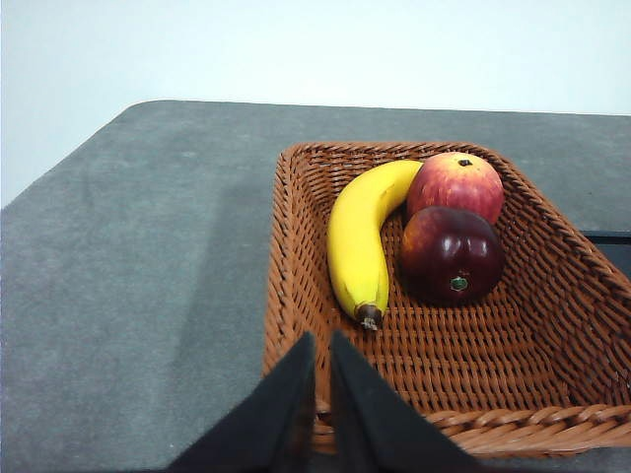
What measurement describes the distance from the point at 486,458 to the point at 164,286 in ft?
0.750

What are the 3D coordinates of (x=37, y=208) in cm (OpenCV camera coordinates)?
(-25.4, -2.5, 40.2)

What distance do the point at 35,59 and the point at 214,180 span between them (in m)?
0.408

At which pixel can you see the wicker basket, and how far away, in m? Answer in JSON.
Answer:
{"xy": [296, 247], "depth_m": 0.262}

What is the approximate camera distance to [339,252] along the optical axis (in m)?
0.289

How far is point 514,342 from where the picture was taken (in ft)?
0.897

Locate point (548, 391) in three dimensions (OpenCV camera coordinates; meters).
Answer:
(0.122, 0.084, 0.244)

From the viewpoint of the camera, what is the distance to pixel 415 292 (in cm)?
30.8

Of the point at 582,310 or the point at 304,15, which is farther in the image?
the point at 304,15

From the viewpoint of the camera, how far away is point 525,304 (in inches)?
11.53

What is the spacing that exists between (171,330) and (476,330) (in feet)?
0.630

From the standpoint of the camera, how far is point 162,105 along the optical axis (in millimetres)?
677

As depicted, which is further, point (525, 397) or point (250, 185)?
point (250, 185)

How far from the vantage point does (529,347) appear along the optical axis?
271 millimetres

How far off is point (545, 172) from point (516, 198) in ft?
0.706

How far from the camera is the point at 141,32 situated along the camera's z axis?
638 millimetres

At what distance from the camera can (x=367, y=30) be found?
2.116ft
